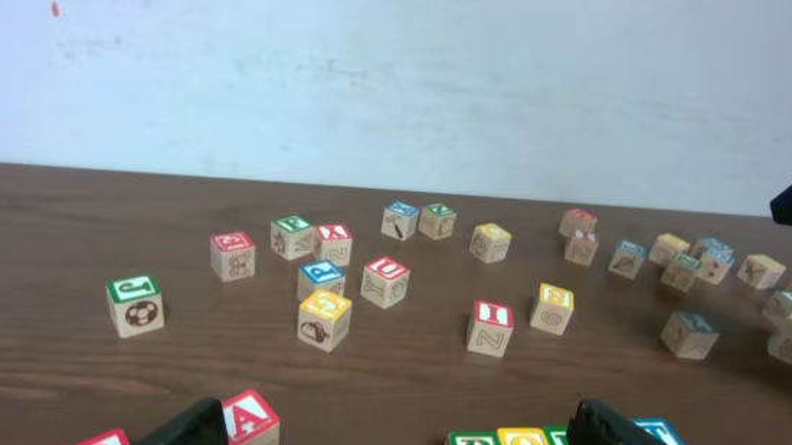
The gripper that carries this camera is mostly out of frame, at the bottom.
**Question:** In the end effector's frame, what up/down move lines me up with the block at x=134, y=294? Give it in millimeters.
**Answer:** down 92 mm

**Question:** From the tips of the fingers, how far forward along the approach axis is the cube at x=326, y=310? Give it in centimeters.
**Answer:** 22.2 cm

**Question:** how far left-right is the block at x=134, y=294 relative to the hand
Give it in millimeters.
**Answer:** left 181 mm

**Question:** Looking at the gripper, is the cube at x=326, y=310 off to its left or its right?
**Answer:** left

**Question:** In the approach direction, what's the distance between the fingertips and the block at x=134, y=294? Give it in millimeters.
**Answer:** 209 mm

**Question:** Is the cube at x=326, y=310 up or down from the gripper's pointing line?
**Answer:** down

